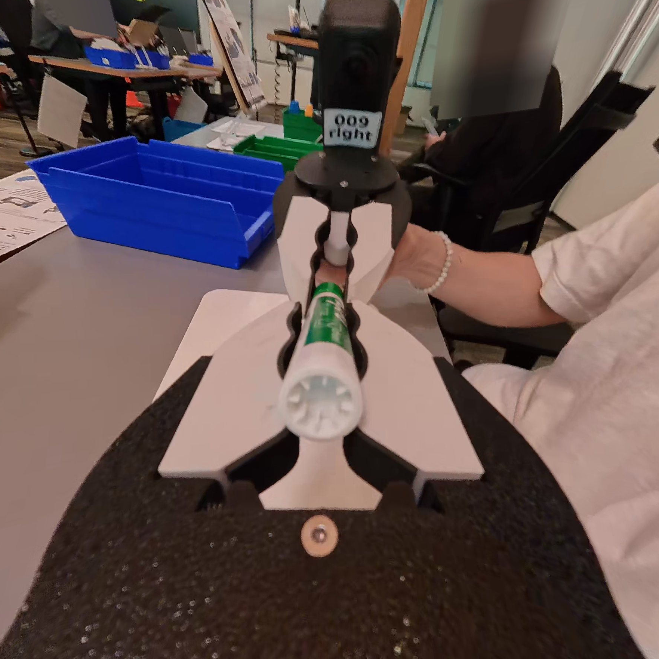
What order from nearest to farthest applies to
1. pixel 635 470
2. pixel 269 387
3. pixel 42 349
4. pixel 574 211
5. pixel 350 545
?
pixel 350 545, pixel 269 387, pixel 635 470, pixel 42 349, pixel 574 211

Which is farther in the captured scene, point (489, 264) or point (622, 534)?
point (489, 264)

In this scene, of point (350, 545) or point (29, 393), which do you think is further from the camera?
point (29, 393)

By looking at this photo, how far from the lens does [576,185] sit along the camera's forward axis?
3.157 metres

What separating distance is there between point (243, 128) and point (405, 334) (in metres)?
1.598

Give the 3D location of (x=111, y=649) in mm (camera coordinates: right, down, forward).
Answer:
(-28, 41, 38)

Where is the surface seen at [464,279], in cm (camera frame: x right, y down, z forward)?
(15.2, -5.6, 34.5)

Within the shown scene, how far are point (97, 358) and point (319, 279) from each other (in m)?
0.236

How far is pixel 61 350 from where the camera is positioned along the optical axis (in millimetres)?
294

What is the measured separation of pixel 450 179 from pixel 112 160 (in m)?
0.956

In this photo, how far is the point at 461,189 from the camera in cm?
107.6

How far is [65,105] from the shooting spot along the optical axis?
244.7 centimetres

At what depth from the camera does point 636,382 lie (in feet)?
0.857

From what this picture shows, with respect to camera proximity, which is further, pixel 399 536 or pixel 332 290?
pixel 332 290

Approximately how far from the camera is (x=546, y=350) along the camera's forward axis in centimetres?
48.2

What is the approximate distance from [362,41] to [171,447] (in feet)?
0.702

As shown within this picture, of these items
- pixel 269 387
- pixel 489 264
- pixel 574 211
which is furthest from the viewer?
pixel 574 211

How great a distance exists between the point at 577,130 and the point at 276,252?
91.3 cm

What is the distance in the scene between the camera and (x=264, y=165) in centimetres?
52.6

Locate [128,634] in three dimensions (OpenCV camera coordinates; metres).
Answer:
(-0.026, 0.040, 0.039)

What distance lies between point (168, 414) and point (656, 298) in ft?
1.216

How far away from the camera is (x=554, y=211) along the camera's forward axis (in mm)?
3494

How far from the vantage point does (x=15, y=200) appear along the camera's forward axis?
508mm
